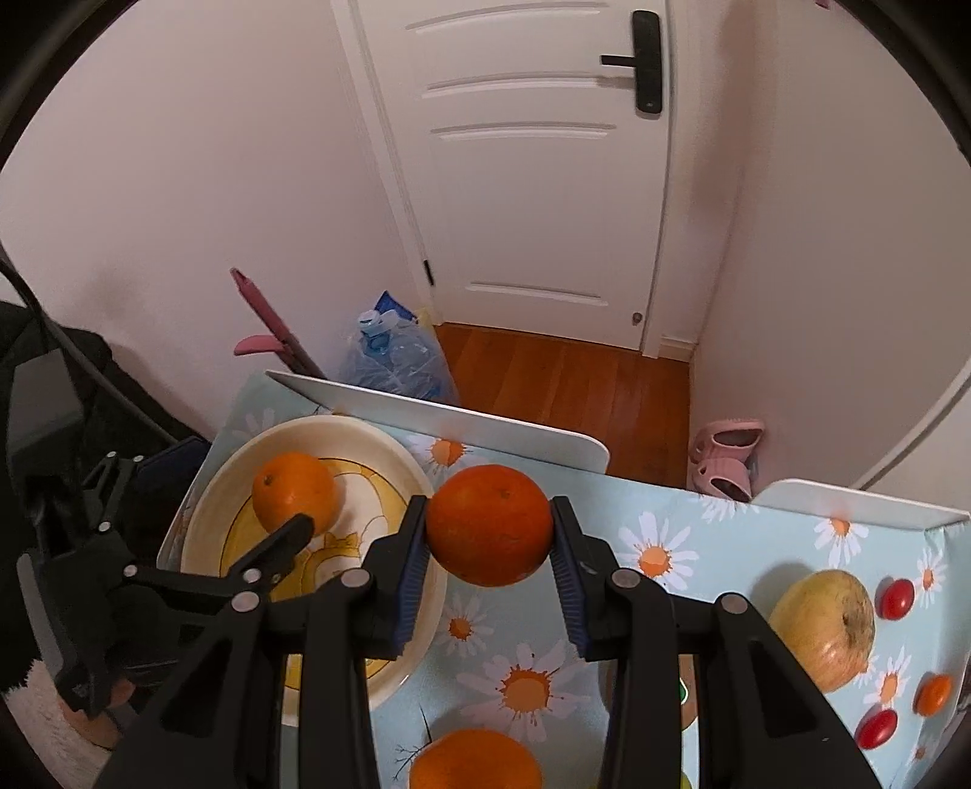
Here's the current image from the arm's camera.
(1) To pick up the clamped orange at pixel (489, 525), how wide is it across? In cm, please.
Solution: About 3.6 centimeters
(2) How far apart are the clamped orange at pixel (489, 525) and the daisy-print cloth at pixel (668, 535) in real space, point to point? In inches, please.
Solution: About 5.8 inches
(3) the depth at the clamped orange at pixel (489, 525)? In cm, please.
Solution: About 9.6 centimeters
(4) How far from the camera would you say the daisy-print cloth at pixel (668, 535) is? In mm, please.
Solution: About 191 millimeters
